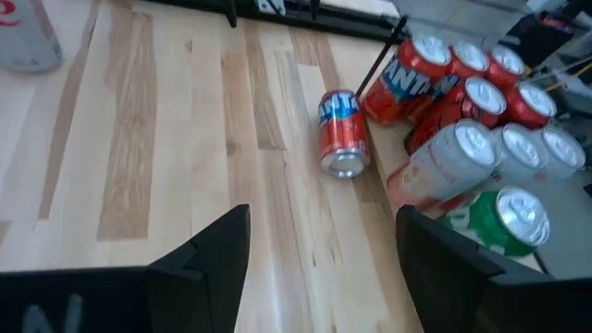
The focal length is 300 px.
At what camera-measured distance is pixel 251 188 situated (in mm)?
377

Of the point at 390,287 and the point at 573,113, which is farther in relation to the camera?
the point at 573,113

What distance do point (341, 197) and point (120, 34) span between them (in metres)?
0.40

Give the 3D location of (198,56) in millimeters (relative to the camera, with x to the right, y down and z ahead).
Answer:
(-158, -175, 468)

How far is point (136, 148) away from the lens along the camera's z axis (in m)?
0.36

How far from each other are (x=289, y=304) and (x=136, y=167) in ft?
0.76

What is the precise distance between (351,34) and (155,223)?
525 millimetres

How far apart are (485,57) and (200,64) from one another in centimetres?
40.5

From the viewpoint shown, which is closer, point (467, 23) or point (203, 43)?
point (467, 23)

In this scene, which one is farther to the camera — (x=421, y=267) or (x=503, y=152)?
(x=503, y=152)

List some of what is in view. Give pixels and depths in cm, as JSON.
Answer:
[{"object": "fallen can", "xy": [339, 143], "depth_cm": 38.5}]

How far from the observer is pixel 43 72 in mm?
370

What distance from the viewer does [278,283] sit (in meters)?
0.33

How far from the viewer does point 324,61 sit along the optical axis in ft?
1.84

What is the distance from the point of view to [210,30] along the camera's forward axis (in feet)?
1.67

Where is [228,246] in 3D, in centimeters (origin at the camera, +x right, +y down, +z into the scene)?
(-1.8, 1.9, 7.4)

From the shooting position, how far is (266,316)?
0.30m

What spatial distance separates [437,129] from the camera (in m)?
0.38
